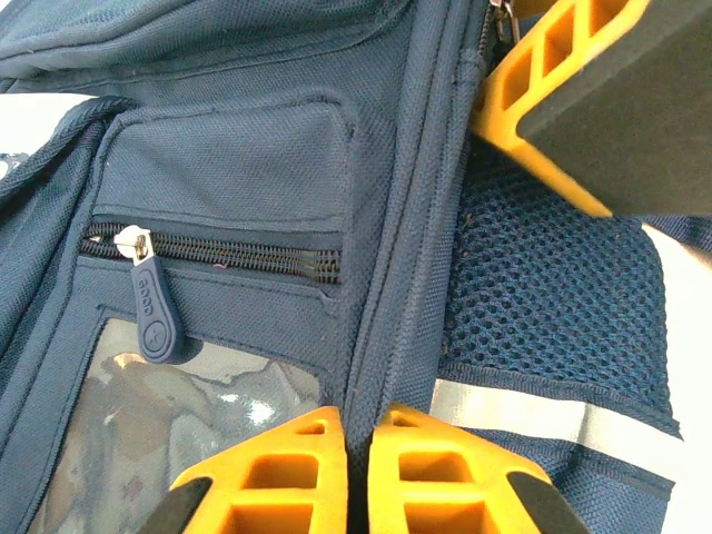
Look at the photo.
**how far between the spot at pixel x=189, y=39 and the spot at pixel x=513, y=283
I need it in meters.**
0.116

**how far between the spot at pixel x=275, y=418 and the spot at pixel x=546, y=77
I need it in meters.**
0.095

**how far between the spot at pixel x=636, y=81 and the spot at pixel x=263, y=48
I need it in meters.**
0.101

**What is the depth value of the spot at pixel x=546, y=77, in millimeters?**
76

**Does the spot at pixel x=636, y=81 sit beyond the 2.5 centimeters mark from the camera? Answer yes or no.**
yes

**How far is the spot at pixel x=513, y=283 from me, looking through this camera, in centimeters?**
10.6

